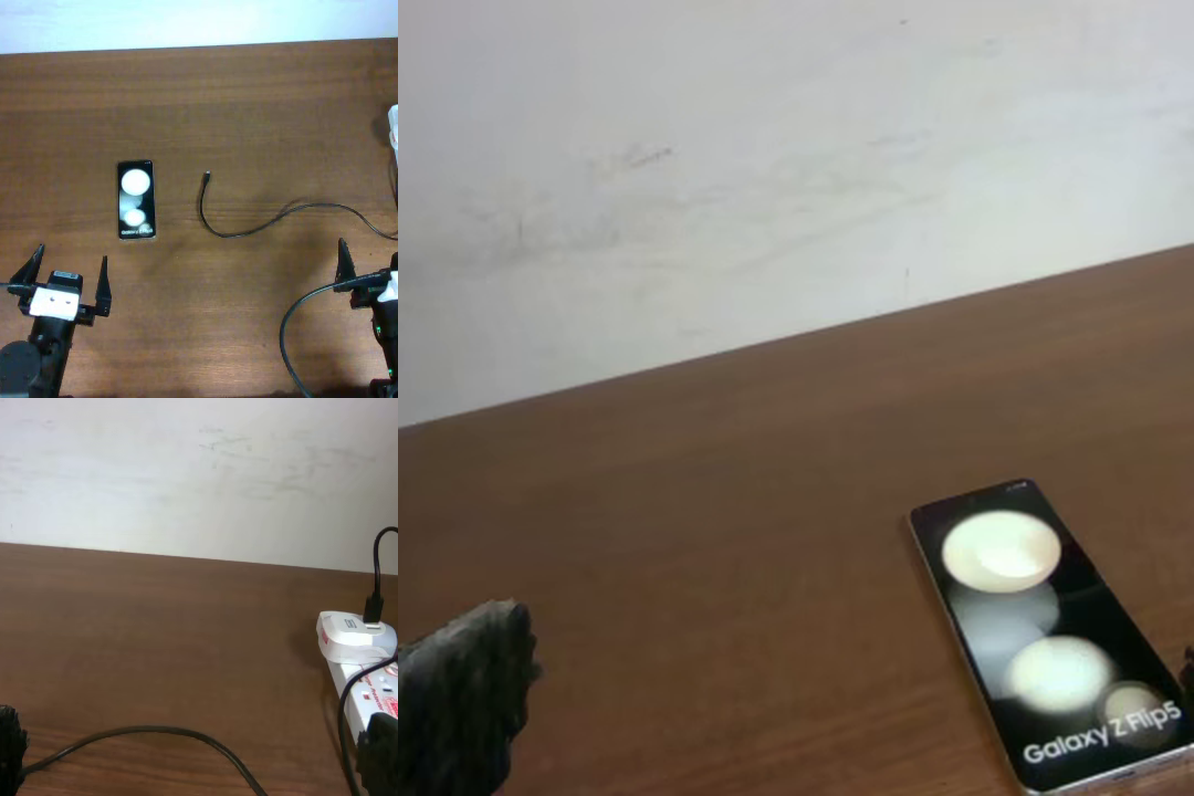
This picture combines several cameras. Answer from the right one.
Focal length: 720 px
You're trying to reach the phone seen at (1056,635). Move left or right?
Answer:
Right
